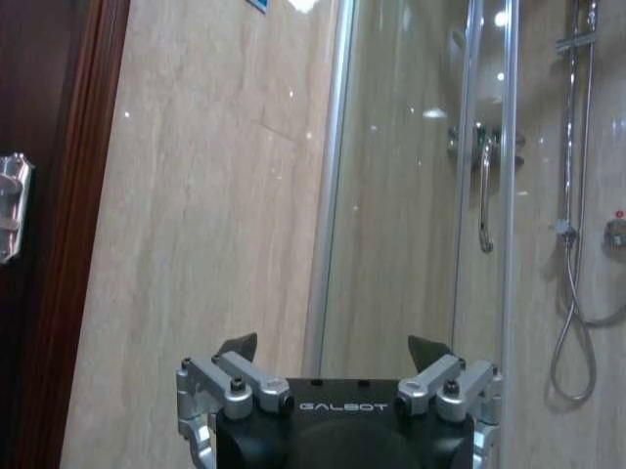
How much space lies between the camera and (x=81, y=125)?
519mm

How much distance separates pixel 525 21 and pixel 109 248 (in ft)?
4.961

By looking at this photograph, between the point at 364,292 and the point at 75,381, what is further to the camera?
the point at 364,292

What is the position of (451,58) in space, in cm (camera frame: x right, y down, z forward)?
(27.3, -27.7, 65.8)

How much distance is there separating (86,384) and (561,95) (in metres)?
1.575

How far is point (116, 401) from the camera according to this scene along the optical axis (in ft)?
1.822

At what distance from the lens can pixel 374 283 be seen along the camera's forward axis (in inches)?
28.28

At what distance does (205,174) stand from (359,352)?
0.444m

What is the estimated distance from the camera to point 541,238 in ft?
3.818

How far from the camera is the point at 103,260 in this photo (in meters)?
0.546

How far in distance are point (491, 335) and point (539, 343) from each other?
30.07 inches

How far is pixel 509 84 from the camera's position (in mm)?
570

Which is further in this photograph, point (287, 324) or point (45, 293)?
point (287, 324)

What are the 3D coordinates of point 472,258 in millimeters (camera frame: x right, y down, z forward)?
(272, 29, 563)

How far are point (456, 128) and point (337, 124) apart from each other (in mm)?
335

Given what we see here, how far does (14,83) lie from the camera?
550 mm

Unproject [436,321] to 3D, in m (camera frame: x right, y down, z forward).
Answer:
(0.217, 0.119, 0.588)

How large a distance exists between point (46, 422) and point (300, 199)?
0.577 meters

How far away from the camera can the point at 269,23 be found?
2.522ft

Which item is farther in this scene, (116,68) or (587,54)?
(587,54)

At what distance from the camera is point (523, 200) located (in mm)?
1213

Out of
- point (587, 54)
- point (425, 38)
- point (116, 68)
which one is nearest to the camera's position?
point (116, 68)

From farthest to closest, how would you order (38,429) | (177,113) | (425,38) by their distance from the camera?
1. (425,38)
2. (177,113)
3. (38,429)
